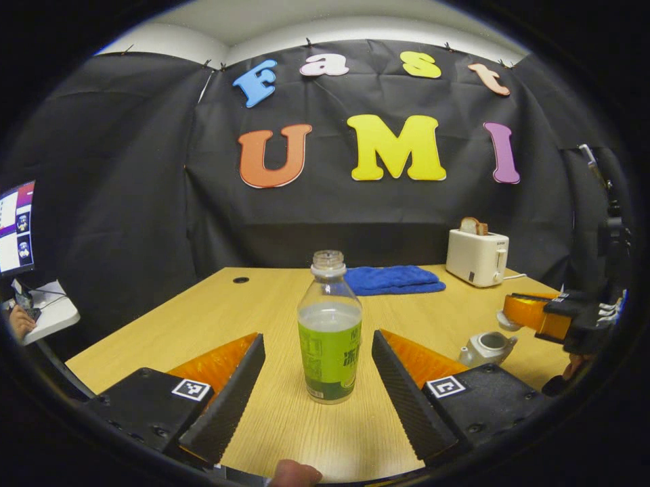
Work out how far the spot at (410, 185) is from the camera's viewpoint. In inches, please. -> 24.9
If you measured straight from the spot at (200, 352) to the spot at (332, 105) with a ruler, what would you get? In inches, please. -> 34.2
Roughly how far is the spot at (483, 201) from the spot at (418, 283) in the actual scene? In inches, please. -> 18.1
